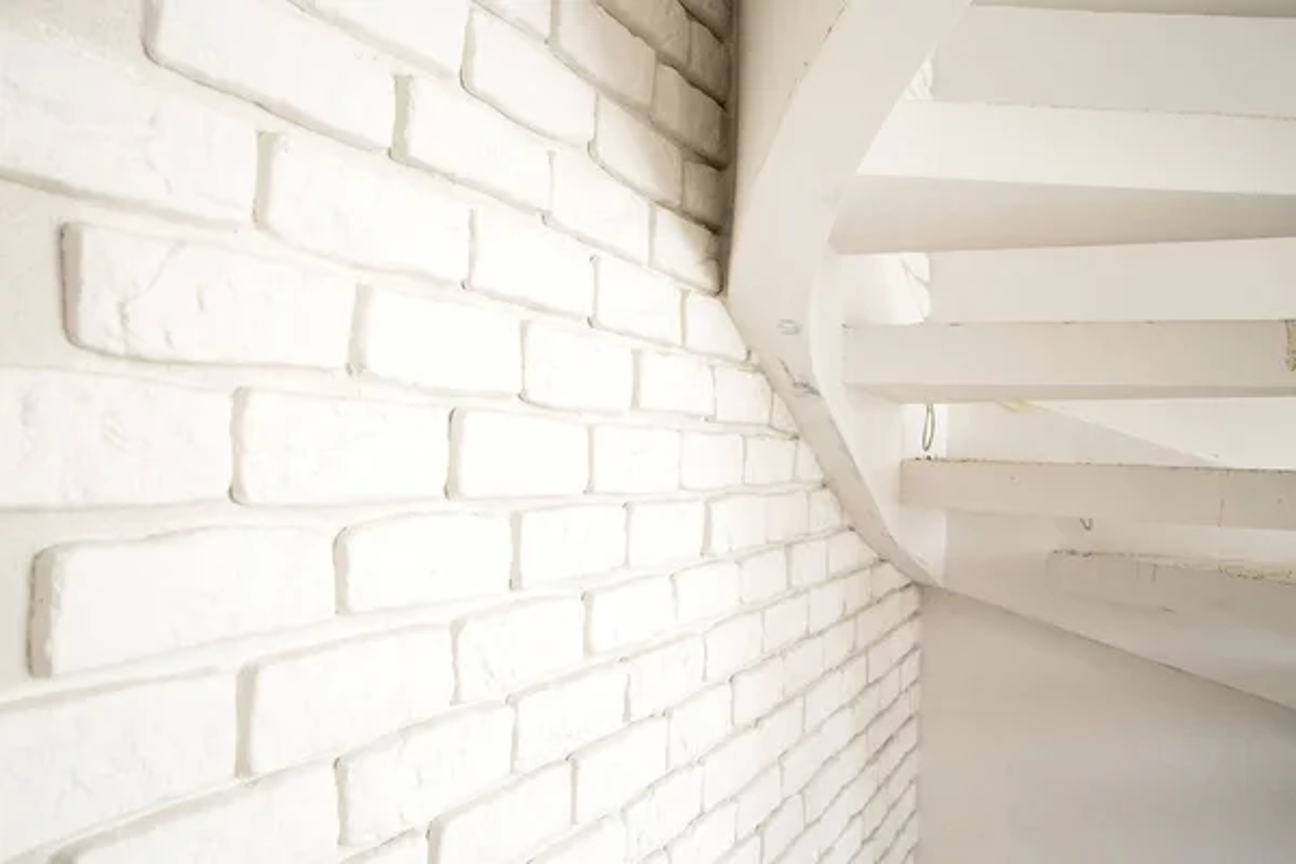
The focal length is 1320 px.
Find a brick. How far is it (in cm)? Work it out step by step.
Location: (173, 592)
Endpoints: (33, 616), (331, 567)
Apparent size = √((331 - 33)² + (616 - 567)²) = 302 px
Actual size ≈ 16.5 cm
Depth = focal length × actual size / apparent size = 1320 × 16.5 / 302 = 72.1 cm
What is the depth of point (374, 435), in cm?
86.1
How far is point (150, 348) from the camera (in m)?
0.710
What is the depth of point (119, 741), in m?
0.696
